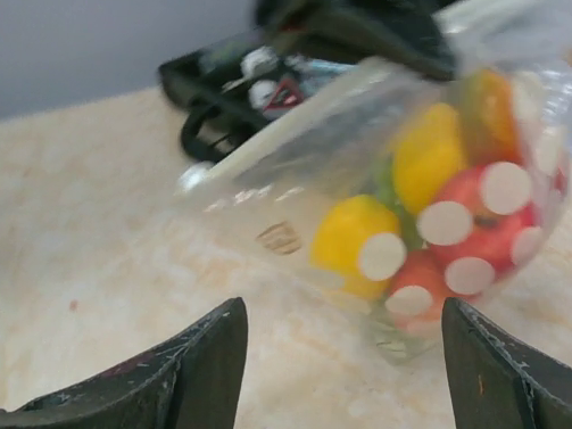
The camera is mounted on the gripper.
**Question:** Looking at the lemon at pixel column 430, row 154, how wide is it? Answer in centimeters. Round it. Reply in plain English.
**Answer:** A grasp on the lemon at pixel column 430, row 154 requires a jaw opening of about 5 cm.

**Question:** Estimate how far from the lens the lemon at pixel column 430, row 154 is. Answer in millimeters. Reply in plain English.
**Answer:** The z-distance from the camera to the lemon at pixel column 430, row 154 is 262 mm.

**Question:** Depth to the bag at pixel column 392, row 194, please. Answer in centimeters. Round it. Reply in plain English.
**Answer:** The bag at pixel column 392, row 194 lies at roughly 27 cm from the camera.

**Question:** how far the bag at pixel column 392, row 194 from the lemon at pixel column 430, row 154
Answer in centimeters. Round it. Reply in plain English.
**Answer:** Going straight from the bag at pixel column 392, row 194 to the lemon at pixel column 430, row 154 covers 3 cm.

